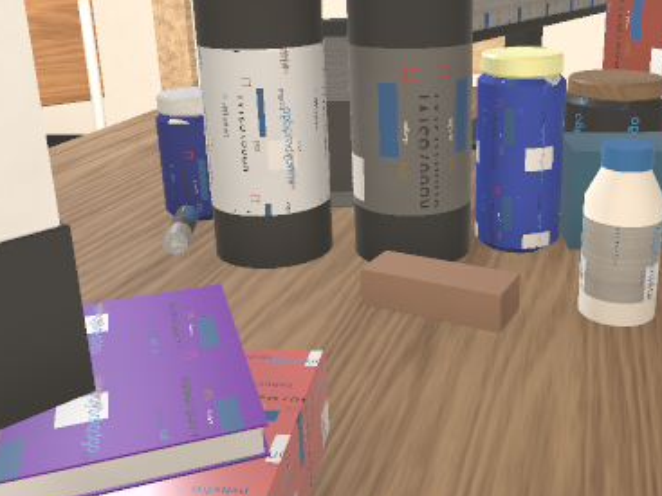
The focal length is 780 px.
**please estimate depth for the spot at (x=128, y=347)**
13.5 in

**In this image, which is closer: the spot at (x=80, y=390) or the jar @ (x=520, y=148)?**
the spot at (x=80, y=390)

**From where this photo was taken, how far away is the spot at (x=201, y=374)?**
12.5 in

**Looking at this photo, is the spot at (x=197, y=473) or the spot at (x=82, y=55) farther from where the picture was taken?**
the spot at (x=82, y=55)

**Of the spot at (x=40, y=9) and the spot at (x=312, y=311), which sits deeper in the scene?**
the spot at (x=40, y=9)

**Kindly provide the distance between the jar @ (x=520, y=148) and the spot at (x=82, y=55).**
65.0 in

**The spot at (x=197, y=473) to the spot at (x=312, y=311), how far?**
8.7 in

